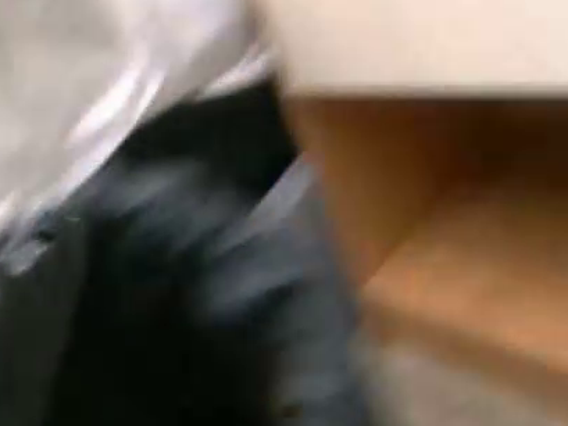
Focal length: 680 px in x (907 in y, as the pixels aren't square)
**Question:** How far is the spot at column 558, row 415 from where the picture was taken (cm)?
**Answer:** Its depth is about 64.4 cm.

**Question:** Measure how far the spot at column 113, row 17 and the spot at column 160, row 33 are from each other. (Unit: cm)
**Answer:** Approximately 7.9 cm.

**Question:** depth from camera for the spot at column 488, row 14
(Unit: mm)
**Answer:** Somewhere near 470 mm.

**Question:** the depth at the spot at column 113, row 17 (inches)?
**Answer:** 23.5 in or so.

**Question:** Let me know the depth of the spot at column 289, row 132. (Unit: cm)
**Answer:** 84.1 cm or so.

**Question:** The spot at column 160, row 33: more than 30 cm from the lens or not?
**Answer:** yes

